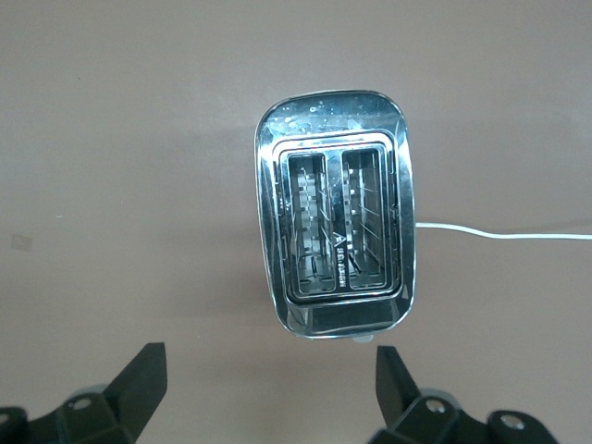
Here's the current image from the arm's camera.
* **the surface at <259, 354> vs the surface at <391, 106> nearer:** surface at <391, 106>
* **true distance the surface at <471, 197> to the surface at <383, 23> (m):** 0.283
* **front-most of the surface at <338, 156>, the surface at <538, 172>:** surface at <338, 156>
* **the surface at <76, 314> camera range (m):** 0.560
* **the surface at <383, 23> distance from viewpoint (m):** 0.500
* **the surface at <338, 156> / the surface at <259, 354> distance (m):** 0.370
